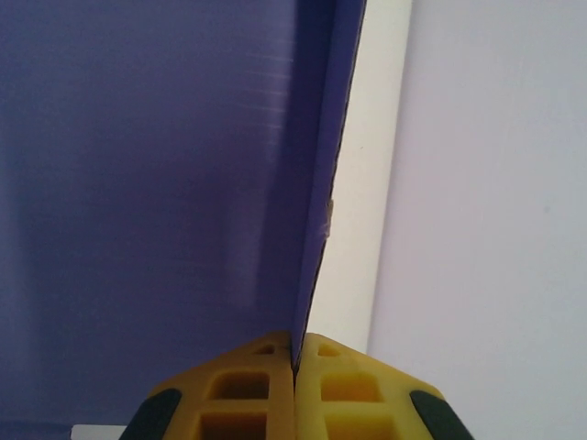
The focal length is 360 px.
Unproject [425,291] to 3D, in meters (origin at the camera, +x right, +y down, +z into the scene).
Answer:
(0.179, 0.099, 0.493)

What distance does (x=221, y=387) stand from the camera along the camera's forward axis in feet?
0.232

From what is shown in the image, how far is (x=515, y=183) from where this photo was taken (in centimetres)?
40.5

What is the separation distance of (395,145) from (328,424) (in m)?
0.439

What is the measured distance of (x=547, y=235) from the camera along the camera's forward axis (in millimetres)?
404

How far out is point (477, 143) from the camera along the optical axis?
41.4 centimetres

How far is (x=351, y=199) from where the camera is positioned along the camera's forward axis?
35.6cm

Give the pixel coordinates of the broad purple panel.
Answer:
(147,182)

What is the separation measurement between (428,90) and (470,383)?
1.311 ft

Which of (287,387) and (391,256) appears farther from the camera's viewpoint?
(391,256)

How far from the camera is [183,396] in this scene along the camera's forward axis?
0.062 metres

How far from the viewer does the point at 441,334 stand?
1.632 feet

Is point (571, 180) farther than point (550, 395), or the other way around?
point (550, 395)

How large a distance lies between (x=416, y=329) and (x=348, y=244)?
0.223 meters

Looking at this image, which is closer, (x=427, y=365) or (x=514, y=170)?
(x=514, y=170)

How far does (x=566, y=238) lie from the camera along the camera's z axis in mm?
396

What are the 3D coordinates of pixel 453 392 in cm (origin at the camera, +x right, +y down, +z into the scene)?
(22.8, 25.1, 51.3)

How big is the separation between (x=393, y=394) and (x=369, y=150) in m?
0.329
